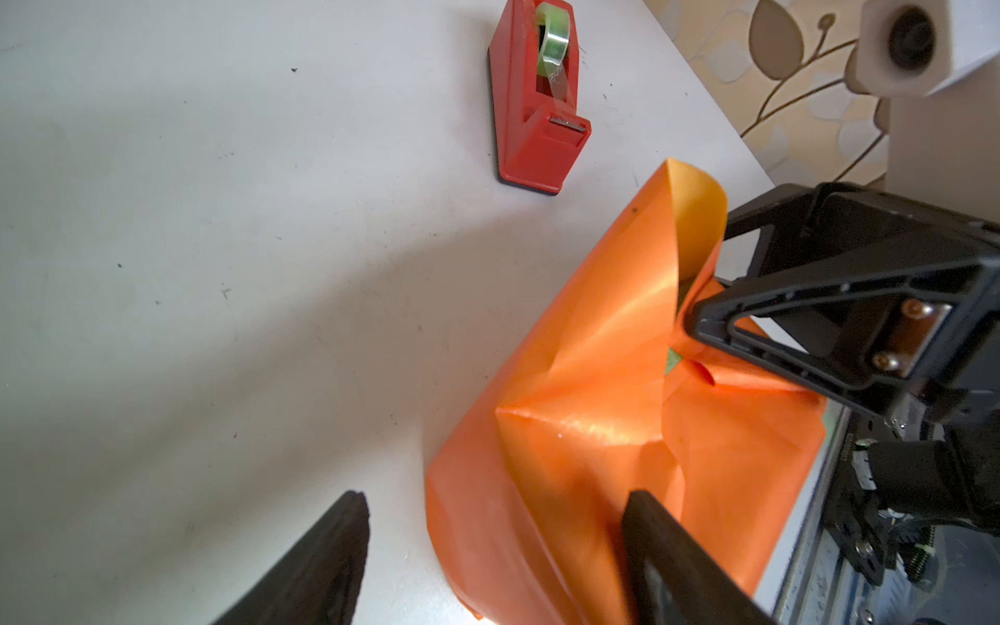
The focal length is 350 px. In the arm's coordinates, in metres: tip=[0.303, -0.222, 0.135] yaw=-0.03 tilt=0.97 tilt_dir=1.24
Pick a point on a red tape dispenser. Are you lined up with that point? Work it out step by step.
Red tape dispenser: pixel (543, 133)
Where the gripper would land, going straight down: (496, 513)
Gap right in the image ~ 0.063 m
Gap up in the image ~ 0.229 m
Image right, in the arm's axes = (cos(yaw), sin(yaw)) = (cos(-0.03), sin(-0.03)) = (1.000, -0.030)
Image up, in the arm's axes = (-sin(yaw), cos(yaw)) = (0.030, 1.000)
Move = gap right * image right + gap up * image up = 0.063 * (1.000, -0.030) + 0.229 * (0.030, 1.000) = (0.070, 0.227) m
Goal = tip + move = (0.303, -0.222) + (0.070, 0.227) = (0.373, 0.005) m
Distance to move = sqrt(0.070**2 + 0.227**2) = 0.238 m
Lined up (within 0.02 m)? 0.238 >= 0.02, so no
